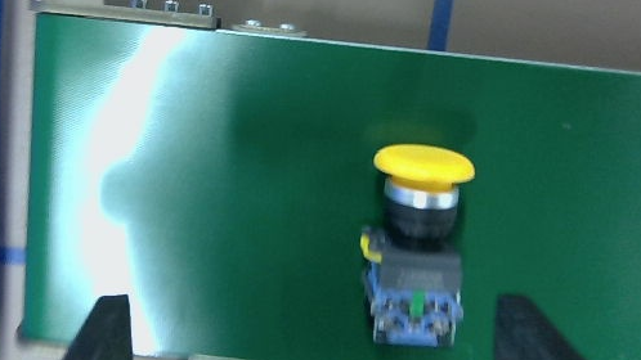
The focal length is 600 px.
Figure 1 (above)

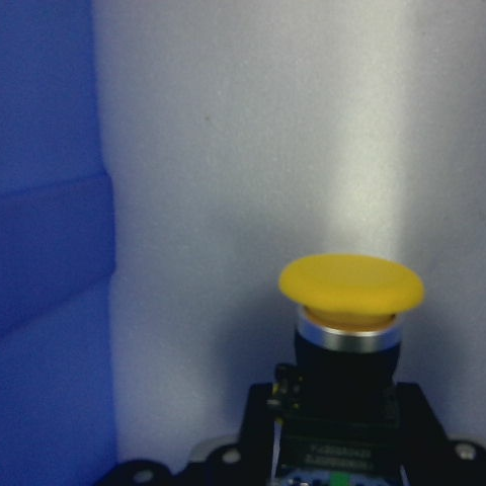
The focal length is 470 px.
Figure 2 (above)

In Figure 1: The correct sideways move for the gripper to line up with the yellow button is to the right.
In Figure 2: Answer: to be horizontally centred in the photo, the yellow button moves left.
